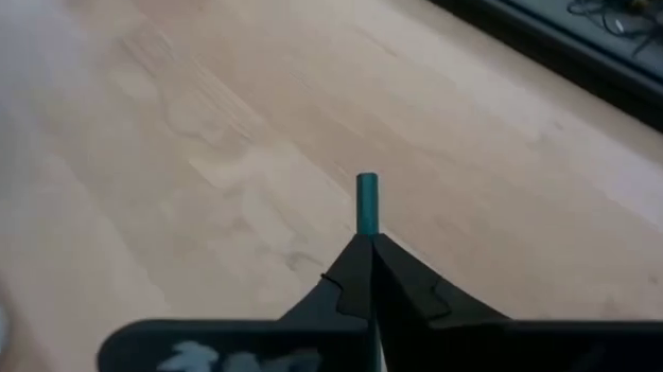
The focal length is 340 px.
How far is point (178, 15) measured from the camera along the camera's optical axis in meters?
0.24

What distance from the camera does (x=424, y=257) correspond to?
15.8cm

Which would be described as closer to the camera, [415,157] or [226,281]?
[226,281]

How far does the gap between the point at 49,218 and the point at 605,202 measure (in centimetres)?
27.7

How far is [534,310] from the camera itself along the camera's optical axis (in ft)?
0.48

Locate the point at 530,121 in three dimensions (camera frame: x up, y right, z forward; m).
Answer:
(0.038, 0.117, 0.198)

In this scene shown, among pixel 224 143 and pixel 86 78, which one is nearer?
pixel 224 143

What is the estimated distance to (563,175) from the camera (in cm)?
18.0

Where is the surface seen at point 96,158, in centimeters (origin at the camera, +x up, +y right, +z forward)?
(1.5, -12.6, 18.4)

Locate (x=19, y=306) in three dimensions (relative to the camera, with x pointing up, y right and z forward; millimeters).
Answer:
(-51, -133, 146)

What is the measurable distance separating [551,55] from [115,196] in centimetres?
27.1

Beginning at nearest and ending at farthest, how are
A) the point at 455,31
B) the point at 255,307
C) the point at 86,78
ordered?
the point at 255,307
the point at 86,78
the point at 455,31

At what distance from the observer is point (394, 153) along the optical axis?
187 millimetres

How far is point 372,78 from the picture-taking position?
8.44 inches

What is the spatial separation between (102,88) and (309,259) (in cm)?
16.8

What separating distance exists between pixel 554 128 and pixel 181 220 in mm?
210

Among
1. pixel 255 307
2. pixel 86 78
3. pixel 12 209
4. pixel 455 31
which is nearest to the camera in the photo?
pixel 255 307

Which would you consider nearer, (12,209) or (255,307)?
(255,307)

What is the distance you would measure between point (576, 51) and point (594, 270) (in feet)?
0.46

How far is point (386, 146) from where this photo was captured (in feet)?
0.62

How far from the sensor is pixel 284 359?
35 millimetres

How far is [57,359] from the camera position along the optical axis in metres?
0.14

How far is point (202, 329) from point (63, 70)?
0.26 meters
